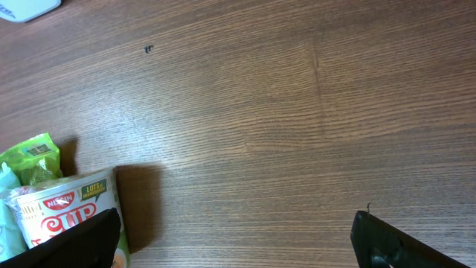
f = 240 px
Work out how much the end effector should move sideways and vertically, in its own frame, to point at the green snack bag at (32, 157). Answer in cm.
Left by 24.2 cm, then down by 7.2 cm.
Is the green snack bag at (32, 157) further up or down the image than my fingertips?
Up.
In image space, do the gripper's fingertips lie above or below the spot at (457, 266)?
Above.
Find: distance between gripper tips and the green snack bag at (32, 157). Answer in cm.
30.5 cm.
